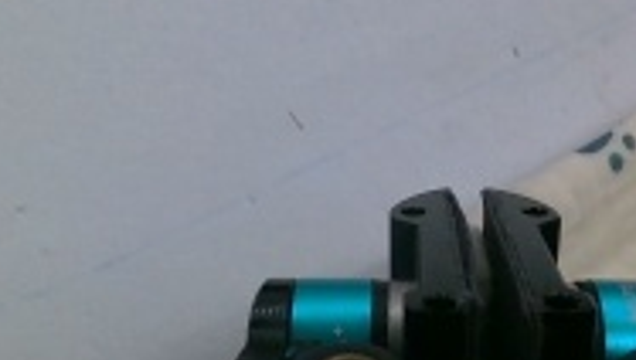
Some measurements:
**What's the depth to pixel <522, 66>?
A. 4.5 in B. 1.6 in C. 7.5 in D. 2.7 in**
C

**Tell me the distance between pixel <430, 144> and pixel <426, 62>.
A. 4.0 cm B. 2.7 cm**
B

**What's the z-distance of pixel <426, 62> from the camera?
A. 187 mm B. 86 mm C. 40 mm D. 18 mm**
A

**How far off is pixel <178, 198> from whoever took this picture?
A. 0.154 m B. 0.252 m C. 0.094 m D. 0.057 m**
A

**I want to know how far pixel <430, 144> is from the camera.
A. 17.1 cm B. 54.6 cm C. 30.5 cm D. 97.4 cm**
A

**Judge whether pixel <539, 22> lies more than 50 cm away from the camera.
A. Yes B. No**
B

